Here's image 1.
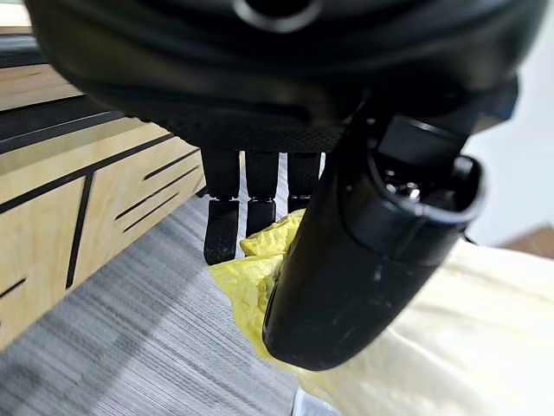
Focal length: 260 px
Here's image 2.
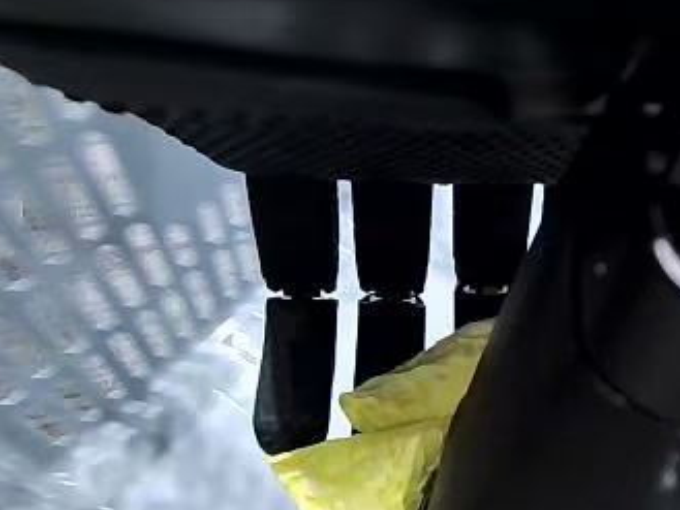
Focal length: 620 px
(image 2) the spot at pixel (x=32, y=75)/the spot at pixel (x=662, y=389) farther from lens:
The spot at pixel (x=32, y=75).
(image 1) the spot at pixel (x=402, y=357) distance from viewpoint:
8 cm.
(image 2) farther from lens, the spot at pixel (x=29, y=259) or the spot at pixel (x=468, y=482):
The spot at pixel (x=29, y=259).
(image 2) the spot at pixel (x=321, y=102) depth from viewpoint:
7 cm.
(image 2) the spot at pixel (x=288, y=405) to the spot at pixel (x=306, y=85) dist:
9 cm.
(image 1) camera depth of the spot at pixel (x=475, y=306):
10 cm.
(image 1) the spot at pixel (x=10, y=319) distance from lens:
45 cm.
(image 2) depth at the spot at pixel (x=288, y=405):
14 cm.
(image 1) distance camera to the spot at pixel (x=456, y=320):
10 cm.
